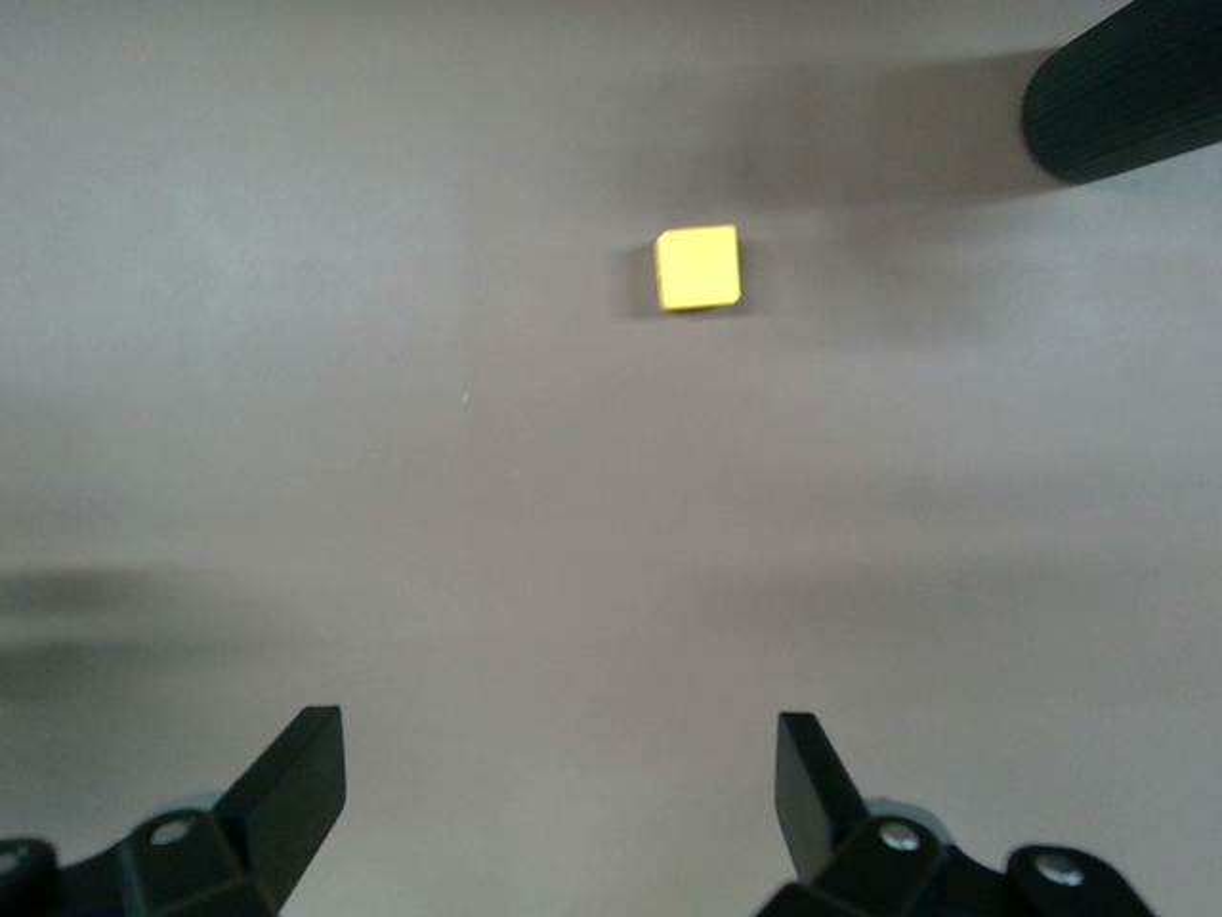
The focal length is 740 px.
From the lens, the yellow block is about forty-eight centimetres away.
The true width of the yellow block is five centimetres.
